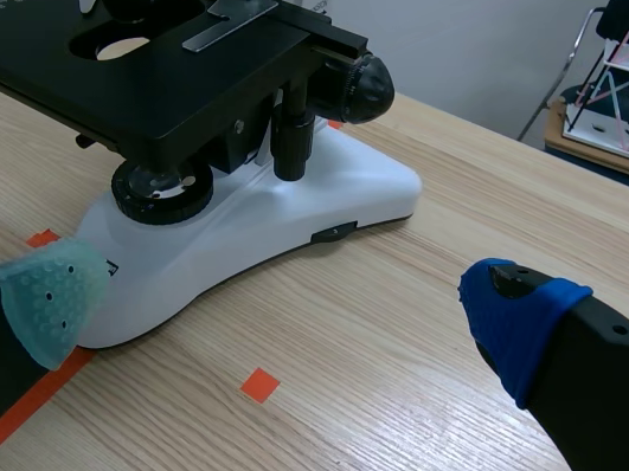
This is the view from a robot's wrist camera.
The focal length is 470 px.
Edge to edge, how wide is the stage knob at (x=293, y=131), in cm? 2.5 cm.
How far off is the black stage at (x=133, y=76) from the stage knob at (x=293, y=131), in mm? 105 mm.
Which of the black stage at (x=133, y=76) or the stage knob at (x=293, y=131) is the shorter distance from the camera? The black stage.
